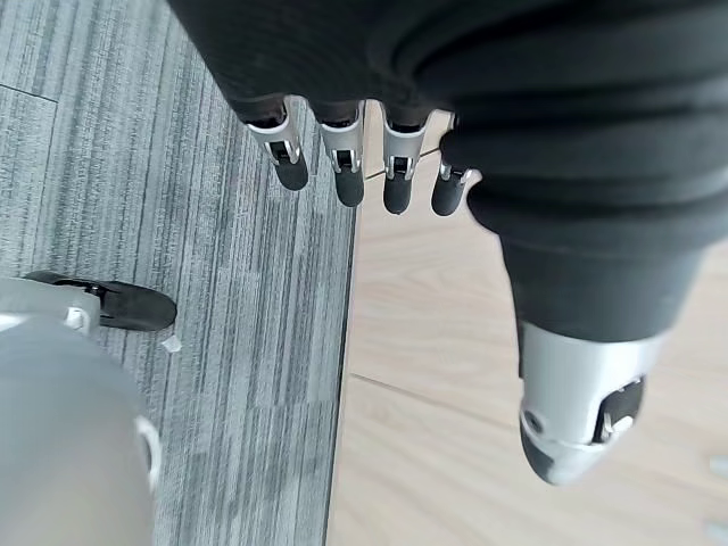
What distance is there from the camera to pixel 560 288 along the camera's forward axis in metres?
0.062

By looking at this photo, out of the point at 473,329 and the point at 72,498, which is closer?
the point at 72,498

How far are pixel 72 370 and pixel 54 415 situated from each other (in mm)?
39

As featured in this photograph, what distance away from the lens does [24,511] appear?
0.387 feet

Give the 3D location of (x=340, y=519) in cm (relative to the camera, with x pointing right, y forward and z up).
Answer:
(-6.6, 75.3, -47.8)

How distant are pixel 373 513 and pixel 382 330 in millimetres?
346

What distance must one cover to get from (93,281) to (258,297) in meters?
0.248

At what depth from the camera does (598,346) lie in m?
0.064

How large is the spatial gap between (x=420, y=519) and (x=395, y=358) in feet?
0.862

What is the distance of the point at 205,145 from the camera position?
610 mm

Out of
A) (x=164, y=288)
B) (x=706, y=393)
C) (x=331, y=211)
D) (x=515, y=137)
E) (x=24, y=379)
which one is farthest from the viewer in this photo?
(x=331, y=211)

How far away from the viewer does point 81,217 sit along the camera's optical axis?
1.671ft

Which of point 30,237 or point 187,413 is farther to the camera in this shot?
point 187,413

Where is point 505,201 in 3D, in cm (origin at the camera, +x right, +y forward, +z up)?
(2.4, 6.3, 1.6)

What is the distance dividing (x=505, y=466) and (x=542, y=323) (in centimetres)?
48.9

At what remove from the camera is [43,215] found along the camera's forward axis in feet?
1.588

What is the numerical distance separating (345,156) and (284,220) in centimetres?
57.3

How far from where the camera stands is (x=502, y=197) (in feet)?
0.209

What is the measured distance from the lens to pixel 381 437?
67.5 cm

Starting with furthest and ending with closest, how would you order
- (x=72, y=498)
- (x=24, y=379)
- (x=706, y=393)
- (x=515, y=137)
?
(x=706, y=393), (x=24, y=379), (x=72, y=498), (x=515, y=137)

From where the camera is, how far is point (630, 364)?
0.065 metres

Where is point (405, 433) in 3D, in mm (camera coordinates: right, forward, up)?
(59, 627, -249)

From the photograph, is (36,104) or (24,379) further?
(36,104)
